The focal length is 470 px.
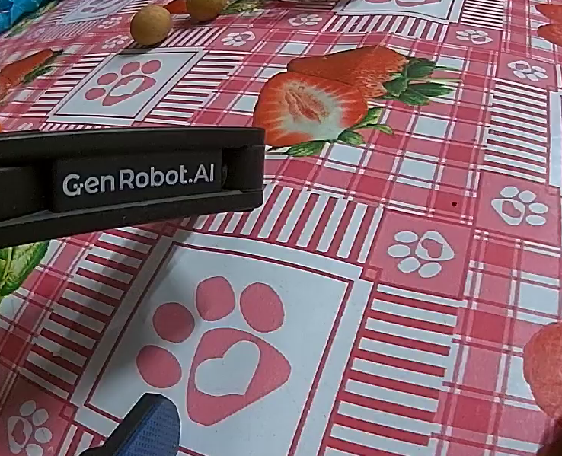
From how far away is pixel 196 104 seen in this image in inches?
8.32

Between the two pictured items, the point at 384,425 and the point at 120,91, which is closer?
the point at 384,425

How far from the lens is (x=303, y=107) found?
0.639 ft

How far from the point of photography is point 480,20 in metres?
0.235

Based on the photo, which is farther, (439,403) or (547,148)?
(547,148)

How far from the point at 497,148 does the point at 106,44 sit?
25.5cm

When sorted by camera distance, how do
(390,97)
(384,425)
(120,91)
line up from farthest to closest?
(120,91) > (390,97) > (384,425)

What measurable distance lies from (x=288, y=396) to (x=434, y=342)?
41 mm

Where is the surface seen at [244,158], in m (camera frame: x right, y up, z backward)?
(-0.009, 0.017, -0.113)

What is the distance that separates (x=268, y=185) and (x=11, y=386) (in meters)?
0.115

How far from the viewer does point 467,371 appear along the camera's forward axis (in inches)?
4.33

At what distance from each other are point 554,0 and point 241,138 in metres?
0.275

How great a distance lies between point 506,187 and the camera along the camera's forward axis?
149 mm

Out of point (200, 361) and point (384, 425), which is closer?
point (384, 425)

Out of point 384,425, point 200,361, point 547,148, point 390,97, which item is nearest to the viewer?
point 384,425

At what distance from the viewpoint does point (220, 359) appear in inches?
4.95

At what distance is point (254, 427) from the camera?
11.1cm

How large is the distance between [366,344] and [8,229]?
0.301ft

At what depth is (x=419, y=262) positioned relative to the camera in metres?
0.135

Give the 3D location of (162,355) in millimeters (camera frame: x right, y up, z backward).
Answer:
(-35, -36, -130)

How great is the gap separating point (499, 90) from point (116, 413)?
0.194 meters

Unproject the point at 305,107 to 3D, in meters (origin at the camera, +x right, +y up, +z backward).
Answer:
(0.009, 0.051, -0.194)

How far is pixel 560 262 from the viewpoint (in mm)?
126
